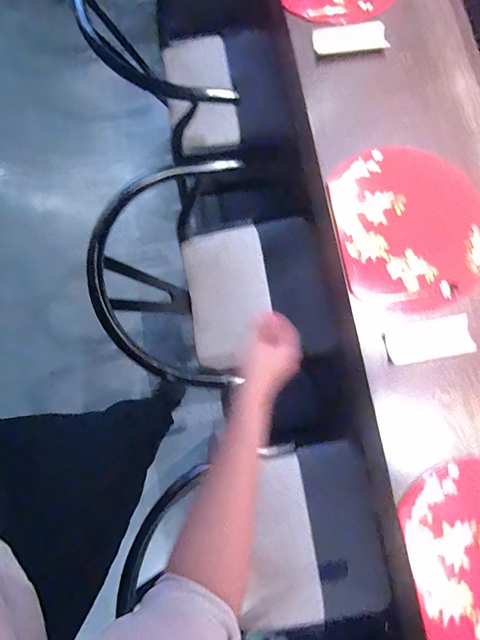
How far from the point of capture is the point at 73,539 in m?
0.57

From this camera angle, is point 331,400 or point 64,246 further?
point 64,246

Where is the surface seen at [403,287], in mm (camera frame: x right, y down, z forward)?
(319, -63, 694)

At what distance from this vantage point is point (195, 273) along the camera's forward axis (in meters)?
1.04

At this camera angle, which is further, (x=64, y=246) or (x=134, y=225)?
(x=64, y=246)

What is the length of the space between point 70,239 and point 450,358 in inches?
67.39

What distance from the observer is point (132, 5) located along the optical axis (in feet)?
5.29

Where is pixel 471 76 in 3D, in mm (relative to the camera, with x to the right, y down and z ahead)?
(505, -531, 774)

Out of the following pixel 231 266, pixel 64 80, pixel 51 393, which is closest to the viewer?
pixel 231 266

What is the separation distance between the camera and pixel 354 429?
2.963 feet

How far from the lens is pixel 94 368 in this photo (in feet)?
4.51

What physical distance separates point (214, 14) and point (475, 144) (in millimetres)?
1176

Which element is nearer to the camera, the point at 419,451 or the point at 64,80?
the point at 419,451

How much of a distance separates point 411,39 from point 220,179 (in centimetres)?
68.0

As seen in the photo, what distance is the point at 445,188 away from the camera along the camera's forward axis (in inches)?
29.25

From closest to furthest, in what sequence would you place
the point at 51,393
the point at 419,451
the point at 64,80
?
1. the point at 419,451
2. the point at 51,393
3. the point at 64,80

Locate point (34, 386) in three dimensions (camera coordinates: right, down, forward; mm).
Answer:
(-784, 253, 1353)

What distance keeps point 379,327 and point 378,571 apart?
565 millimetres

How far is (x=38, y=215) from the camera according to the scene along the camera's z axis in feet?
5.50

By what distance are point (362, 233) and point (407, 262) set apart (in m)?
0.11

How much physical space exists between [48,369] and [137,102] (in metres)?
1.21

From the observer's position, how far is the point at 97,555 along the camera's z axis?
56.9 cm

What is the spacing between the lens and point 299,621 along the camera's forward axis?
837 mm
